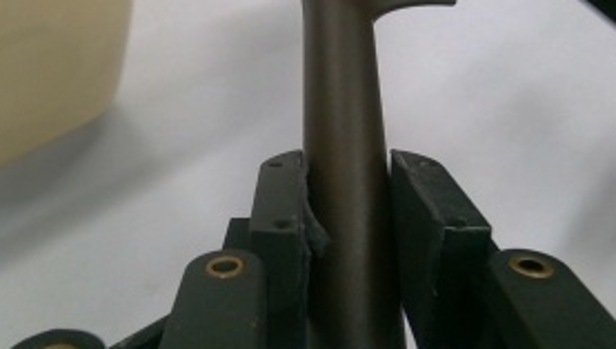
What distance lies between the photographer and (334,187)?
0.295ft

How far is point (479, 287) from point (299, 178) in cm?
3.6

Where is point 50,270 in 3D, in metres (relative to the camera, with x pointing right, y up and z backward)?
(-0.075, -0.028, -0.137)

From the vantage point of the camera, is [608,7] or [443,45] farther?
[608,7]

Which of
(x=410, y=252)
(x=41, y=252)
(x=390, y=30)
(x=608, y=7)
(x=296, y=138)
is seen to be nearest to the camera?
(x=410, y=252)

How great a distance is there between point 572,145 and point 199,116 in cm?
20.8

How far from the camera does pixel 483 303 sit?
7.2cm

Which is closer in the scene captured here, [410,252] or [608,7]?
[410,252]

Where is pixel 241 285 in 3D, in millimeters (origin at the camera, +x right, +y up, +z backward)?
(-9, -15, -65)

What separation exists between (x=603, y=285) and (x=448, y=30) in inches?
6.37

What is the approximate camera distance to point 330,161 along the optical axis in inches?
3.65

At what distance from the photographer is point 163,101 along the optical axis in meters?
0.185

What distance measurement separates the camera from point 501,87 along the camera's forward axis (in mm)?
277

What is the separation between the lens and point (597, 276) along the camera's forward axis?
223 mm

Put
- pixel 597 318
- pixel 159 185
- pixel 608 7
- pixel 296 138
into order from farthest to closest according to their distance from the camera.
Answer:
pixel 608 7, pixel 296 138, pixel 159 185, pixel 597 318

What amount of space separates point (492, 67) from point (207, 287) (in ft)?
0.863

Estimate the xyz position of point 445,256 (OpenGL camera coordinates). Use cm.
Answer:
(2.0, -1.2, -7.0)

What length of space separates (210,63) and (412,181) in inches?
5.69

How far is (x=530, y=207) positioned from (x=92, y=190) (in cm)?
19.2

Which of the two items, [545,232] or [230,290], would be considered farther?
[545,232]

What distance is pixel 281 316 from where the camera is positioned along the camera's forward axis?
7.5cm

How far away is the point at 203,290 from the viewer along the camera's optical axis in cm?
6.4

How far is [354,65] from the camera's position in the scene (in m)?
0.103
